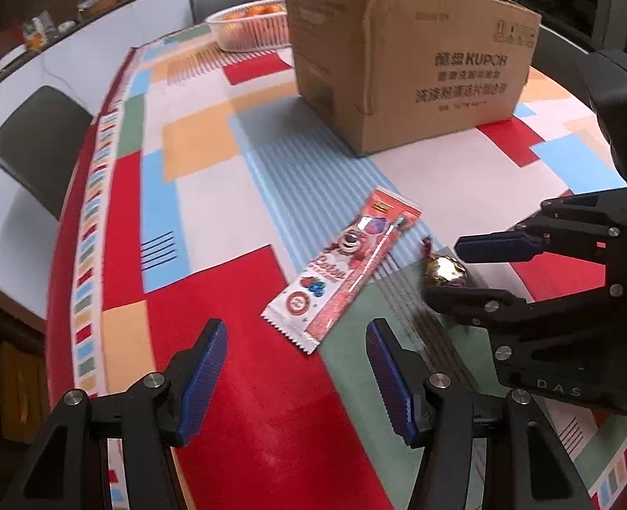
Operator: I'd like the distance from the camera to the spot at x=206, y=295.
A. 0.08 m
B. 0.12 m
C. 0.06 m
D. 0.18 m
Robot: D. 0.18 m
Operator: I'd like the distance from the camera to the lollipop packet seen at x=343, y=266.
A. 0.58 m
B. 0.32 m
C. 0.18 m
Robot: C. 0.18 m
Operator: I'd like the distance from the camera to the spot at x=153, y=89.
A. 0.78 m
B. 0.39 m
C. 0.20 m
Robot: B. 0.39 m
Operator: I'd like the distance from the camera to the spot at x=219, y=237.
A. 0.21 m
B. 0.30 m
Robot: A. 0.21 m
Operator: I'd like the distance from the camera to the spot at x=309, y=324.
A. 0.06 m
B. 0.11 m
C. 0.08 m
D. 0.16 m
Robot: D. 0.16 m
